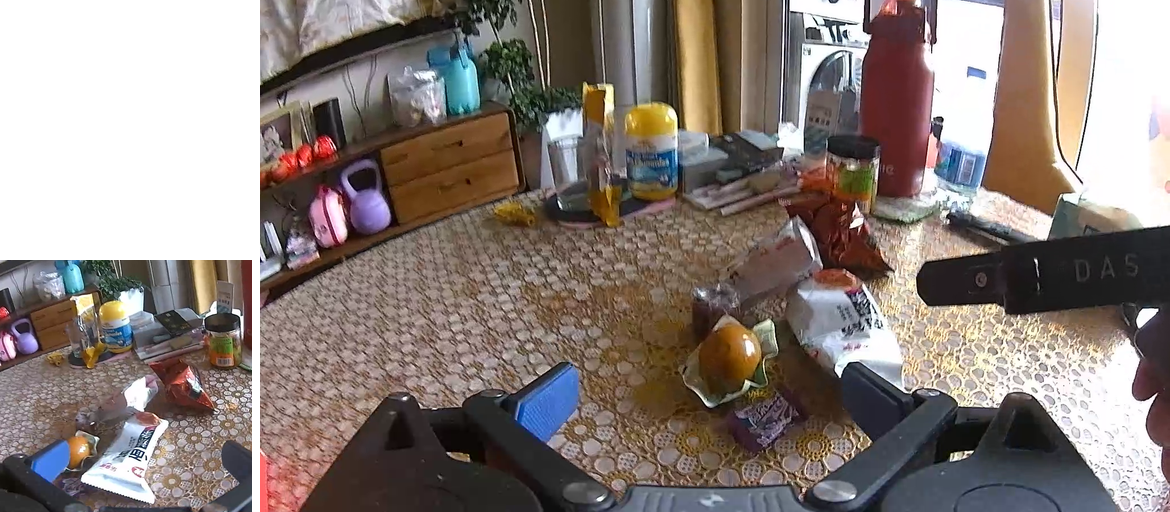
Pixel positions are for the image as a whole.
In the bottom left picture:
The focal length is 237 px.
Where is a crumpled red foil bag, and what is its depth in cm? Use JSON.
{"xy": [183, 383], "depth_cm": 29.1}
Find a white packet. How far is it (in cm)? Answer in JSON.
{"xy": [126, 456], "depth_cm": 22.3}
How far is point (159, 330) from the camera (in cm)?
49.8
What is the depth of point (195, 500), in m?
0.209
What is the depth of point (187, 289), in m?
1.498
